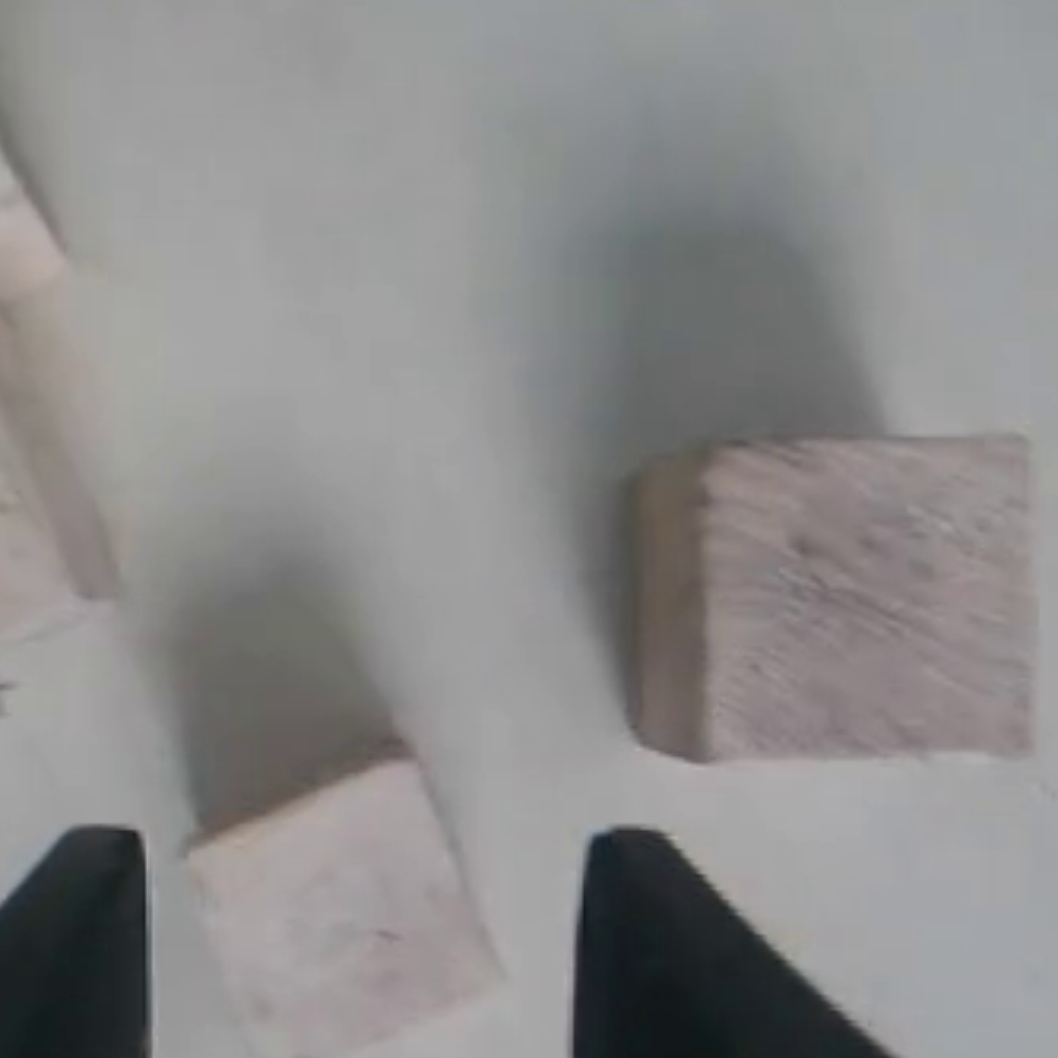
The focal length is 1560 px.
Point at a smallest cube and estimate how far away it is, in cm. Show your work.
Pixel: (346, 907)
Edge pixels: (291, 803), (387, 1038)
Size in the image = sqrt((387 - 291)**2 + (1038 - 803)**2) = 254 px
Real size ~ 3.7 cm
Distance = focal length * real size / size in the image = 1560 * 3.7 / 254 = 22.7 cm
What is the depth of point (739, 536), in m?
0.232
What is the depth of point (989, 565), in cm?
23.3
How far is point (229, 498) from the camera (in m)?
0.281
